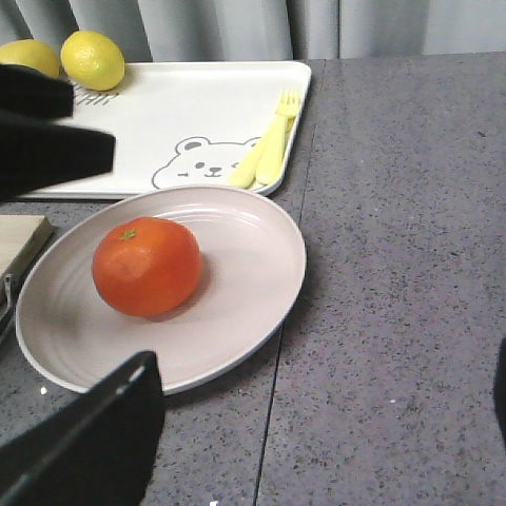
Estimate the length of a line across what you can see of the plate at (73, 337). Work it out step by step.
Actual size ≈ 19.5 cm
Edges: (22, 289), (298, 289)
Size in the image = 298 − 22 = 276 px
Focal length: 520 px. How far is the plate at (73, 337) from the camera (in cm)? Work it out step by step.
Distance from the camera = focal length × actual size ÷ size in the image = 520 × 19.5 ÷ 276 = 36.7 cm
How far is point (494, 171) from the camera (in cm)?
47.2
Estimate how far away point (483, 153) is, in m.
0.49
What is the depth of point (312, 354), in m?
0.34
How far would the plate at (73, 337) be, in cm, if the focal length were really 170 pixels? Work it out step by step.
Distance from the camera = focal length × actual size ÷ size in the image = 170 × 19.5 ÷ 276 = 12.0 cm
